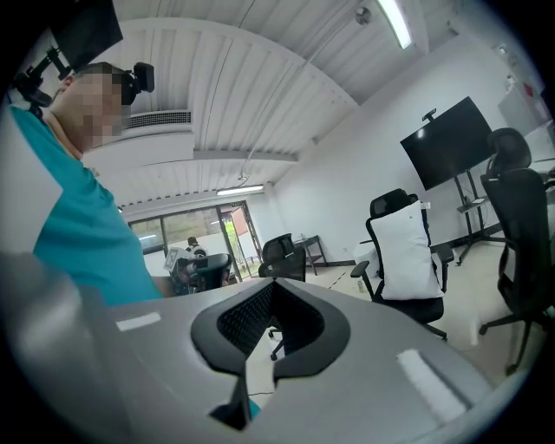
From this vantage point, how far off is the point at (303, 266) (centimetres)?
I'd estimate 114.0 cm.

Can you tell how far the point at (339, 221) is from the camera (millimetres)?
Somewhere near 2544 mm.

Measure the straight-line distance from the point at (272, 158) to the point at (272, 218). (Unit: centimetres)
About 193.6 cm.

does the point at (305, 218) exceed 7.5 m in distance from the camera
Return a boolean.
false

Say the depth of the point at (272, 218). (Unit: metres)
4.094 m, roughly.

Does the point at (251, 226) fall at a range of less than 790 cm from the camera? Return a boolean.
true

